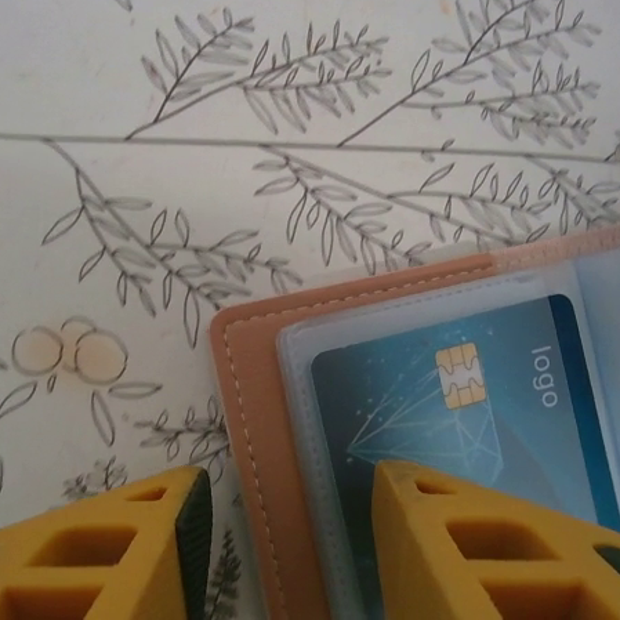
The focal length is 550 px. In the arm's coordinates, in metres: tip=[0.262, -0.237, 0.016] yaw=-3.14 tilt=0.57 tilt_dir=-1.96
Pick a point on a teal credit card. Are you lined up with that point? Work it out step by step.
Teal credit card: pixel (481, 398)
Spot straight below the gripper: (282, 481)
Error right in the image: about 0.037 m
Error up in the image: about 0.014 m
Image right, in the arm's axes = (cos(yaw), sin(yaw)) = (cos(-3.14), sin(-3.14)) = (-1.000, -0.002)
Image up, in the arm's axes = (-sin(yaw), cos(yaw)) = (0.002, -1.000)
Move = error right * image right + error up * image up = 0.037 * (-1.000, -0.002) + 0.014 * (0.002, -1.000) = (-0.037, -0.014) m
Target = tip + move = (0.262, -0.237) + (-0.037, -0.014) = (0.225, -0.251) m
Length of the move = sqrt((-0.037)^2 + (-0.014)^2) = 0.040 m
Lined up (within 0.02 m)? 0.040 >= 0.02, so no
